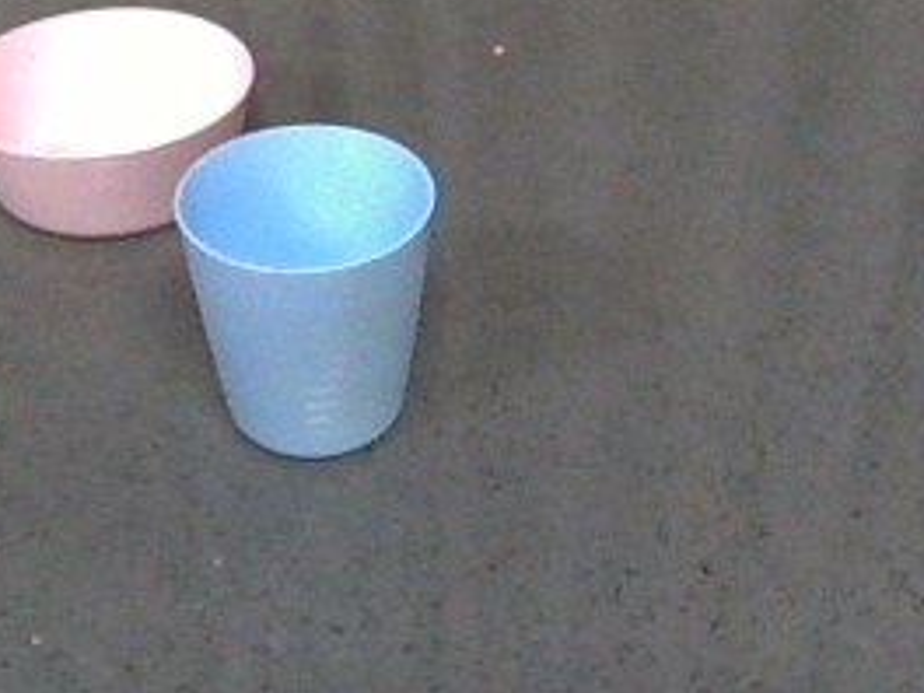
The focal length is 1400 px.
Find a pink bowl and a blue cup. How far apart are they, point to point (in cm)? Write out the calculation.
Pink bowl: pixel (85, 110), depth ~ 59.4 cm
Blue cup: pixel (306, 222), depth ~ 45.0 cm
Difference across the image ~ 11.1 cm
Depth difference = 59.4 - 45.0 = 14.4 cm
Total distance = sqrt(difference across the image**2 + depth difference**2) = sqrt(11.1**2 + 14.4**2) = 18.2 cm
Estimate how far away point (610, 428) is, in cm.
44.1
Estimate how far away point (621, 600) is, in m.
0.383
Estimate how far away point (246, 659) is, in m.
0.369
